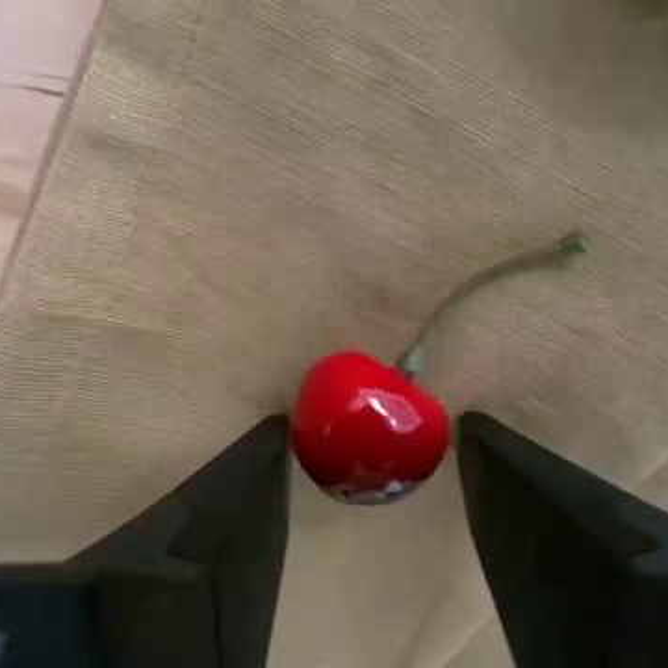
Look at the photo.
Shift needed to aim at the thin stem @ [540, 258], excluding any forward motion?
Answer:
Go 22 mm right and 34 mm up.
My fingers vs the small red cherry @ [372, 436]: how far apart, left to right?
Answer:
About 4 mm left, I think.
